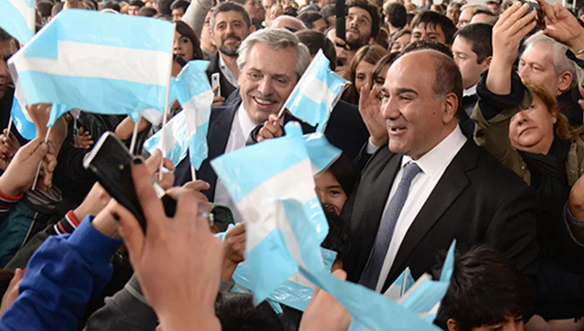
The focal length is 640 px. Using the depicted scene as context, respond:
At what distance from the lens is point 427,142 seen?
2.29 metres

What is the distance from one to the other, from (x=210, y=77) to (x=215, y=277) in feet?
12.9

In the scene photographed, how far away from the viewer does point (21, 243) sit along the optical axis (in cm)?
193

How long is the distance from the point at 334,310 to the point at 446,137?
1.27 metres

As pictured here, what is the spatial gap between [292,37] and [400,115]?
1.02 meters

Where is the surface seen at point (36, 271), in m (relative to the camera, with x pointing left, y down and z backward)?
(0.52, 0.22, -1.29)

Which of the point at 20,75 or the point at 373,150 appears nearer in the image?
the point at 20,75

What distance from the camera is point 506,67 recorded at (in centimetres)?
217

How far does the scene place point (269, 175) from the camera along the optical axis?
1.20m

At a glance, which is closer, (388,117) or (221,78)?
(388,117)

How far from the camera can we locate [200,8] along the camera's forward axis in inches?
247

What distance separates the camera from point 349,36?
576 cm

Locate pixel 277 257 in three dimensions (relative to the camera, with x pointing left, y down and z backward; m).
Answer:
(0.03, 0.16, -1.13)

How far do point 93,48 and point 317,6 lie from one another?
10332mm

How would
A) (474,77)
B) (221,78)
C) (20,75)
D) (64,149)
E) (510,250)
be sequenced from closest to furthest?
(20,75)
(510,250)
(64,149)
(474,77)
(221,78)

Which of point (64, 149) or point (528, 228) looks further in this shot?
point (64, 149)

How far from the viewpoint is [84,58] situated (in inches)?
65.3

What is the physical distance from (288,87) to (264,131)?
1.76ft

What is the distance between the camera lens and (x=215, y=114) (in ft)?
10.3

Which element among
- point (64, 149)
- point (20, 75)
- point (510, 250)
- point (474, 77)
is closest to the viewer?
point (20, 75)

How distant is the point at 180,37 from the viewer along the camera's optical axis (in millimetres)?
4442

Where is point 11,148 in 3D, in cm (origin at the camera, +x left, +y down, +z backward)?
(104, -6, -235)

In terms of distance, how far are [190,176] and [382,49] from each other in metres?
1.74
